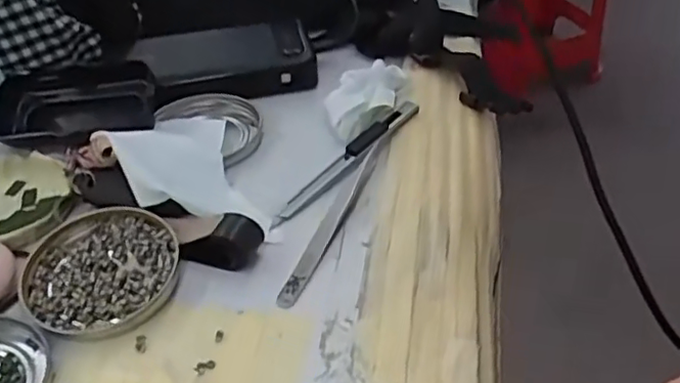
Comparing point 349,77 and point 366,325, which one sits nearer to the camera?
point 366,325

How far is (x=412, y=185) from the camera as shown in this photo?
1.203ft

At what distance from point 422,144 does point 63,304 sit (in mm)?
226

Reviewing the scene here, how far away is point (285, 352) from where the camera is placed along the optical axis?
0.941ft

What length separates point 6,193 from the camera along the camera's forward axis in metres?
0.385

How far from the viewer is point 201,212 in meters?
0.341

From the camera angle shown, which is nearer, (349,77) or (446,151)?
(446,151)

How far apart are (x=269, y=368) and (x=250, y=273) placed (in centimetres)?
6.1

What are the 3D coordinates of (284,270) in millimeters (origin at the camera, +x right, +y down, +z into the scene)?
(-29, 42, 324)

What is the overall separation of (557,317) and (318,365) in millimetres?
952

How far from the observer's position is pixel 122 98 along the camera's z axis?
43.3cm

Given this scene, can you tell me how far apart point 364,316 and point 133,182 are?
0.154m

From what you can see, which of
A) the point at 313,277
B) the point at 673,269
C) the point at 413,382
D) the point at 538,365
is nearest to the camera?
the point at 413,382

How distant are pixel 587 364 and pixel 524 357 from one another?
0.367ft

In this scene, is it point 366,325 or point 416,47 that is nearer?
point 366,325

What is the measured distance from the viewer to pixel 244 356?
285 mm

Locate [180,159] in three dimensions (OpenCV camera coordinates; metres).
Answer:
(-0.097, -0.019, 0.377)

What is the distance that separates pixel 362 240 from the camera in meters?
0.342

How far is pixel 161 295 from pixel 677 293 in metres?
2.063

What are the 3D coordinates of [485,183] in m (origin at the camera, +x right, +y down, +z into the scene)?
(0.088, -0.004, 0.378)

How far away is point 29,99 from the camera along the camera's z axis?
1.433ft

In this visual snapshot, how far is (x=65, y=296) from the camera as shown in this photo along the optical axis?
1.016 feet

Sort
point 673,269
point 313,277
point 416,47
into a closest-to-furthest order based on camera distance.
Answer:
point 313,277 < point 416,47 < point 673,269
